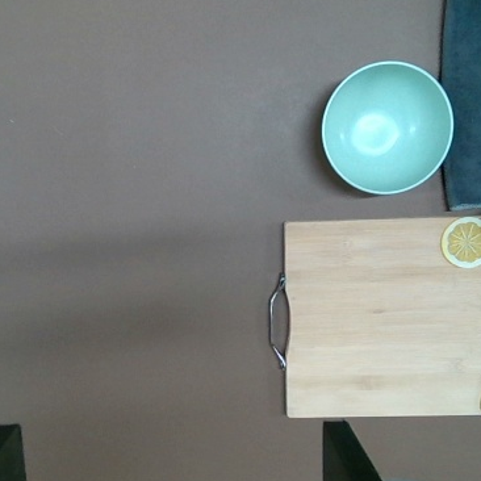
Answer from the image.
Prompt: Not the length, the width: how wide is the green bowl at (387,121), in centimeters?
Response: Maybe 13.2 centimeters.

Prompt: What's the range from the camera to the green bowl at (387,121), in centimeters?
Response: About 55.5 centimeters from the camera.

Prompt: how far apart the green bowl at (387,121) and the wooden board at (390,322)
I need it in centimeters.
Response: Close to 22.9 centimeters.

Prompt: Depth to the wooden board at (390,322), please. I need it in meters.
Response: Depth: 0.590 meters.

